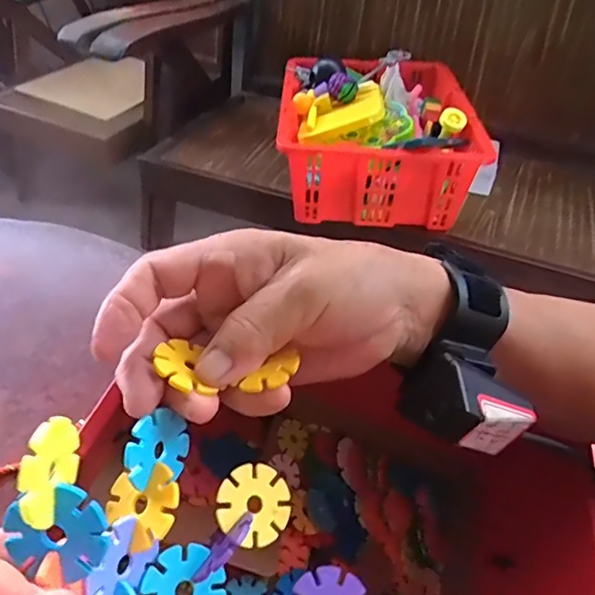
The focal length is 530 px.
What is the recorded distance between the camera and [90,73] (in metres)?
1.362

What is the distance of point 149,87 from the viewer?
3.767 feet

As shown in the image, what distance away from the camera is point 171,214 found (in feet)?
3.938

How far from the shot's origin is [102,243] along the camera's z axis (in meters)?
0.619

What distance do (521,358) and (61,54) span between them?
4.835 ft

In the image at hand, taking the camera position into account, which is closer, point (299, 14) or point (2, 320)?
point (2, 320)

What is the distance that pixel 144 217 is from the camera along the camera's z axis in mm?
1246

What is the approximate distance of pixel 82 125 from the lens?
1.244 metres

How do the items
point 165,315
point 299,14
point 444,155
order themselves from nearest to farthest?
1. point 165,315
2. point 444,155
3. point 299,14

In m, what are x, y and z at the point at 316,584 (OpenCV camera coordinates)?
(0.007, 0.112, 0.206)

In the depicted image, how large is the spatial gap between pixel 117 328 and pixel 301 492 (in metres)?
0.242

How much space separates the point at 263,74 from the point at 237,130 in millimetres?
173

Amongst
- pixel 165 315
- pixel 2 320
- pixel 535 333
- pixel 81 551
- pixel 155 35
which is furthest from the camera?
pixel 155 35

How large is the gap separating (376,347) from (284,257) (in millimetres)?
59

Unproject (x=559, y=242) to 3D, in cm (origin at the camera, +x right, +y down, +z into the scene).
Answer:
(44.5, -9.3, 89.3)

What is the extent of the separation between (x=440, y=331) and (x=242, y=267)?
3.97 inches

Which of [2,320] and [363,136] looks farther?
[363,136]

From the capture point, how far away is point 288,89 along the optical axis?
965 millimetres

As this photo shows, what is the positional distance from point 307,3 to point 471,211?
606 mm

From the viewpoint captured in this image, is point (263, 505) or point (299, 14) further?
point (299, 14)

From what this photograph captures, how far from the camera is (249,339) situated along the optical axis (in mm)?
207

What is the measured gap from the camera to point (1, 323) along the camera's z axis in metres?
0.538

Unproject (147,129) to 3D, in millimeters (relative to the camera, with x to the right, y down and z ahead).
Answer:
(-332, -374, 1169)
